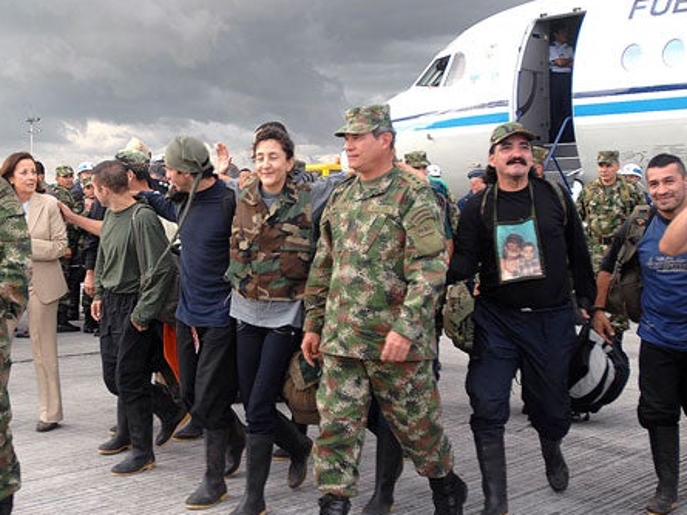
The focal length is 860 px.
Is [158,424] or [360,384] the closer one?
[360,384]

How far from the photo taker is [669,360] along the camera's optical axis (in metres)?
4.30

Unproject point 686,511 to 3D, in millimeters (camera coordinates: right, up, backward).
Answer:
(1703, -1265, -4339)

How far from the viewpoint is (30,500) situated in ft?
14.4

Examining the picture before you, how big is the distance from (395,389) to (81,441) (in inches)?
111

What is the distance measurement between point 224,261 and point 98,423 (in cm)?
235

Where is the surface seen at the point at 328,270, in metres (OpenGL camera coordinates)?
(-0.07, -0.06, -3.95)

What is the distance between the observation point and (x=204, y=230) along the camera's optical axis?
450 cm

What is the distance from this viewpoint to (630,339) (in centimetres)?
964

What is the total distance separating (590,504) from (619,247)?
1.38 meters

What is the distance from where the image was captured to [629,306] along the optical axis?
4626mm

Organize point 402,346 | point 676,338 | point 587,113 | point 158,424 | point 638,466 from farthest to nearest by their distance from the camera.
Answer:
point 587,113 → point 158,424 → point 638,466 → point 676,338 → point 402,346

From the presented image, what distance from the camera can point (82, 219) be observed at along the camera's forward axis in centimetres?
574

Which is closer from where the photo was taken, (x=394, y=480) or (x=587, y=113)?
(x=394, y=480)

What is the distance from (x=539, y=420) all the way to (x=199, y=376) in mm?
1750

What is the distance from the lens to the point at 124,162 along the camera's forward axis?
5276 mm

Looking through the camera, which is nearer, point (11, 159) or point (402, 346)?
point (402, 346)

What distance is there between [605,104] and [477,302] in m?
9.30

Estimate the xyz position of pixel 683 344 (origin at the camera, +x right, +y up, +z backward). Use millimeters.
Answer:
(1638, -423, -4233)

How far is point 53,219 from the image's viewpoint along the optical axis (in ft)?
19.7

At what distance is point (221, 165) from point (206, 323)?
85cm

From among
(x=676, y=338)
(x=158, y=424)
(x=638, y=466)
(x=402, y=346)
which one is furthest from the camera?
(x=158, y=424)

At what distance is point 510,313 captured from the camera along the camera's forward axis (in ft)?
14.2
